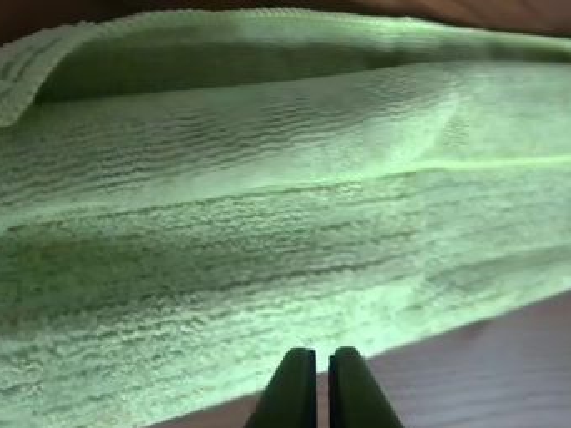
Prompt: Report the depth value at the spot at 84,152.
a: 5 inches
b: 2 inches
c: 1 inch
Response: a

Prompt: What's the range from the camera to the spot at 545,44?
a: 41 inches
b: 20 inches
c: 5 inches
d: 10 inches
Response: d

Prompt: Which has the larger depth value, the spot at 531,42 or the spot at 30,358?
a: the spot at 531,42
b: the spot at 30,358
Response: a

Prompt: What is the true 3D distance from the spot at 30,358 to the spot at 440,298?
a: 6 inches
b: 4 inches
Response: a

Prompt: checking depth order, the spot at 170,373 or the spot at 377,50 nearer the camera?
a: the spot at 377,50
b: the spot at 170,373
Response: b

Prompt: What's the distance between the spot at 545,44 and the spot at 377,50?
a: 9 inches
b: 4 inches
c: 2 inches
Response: b

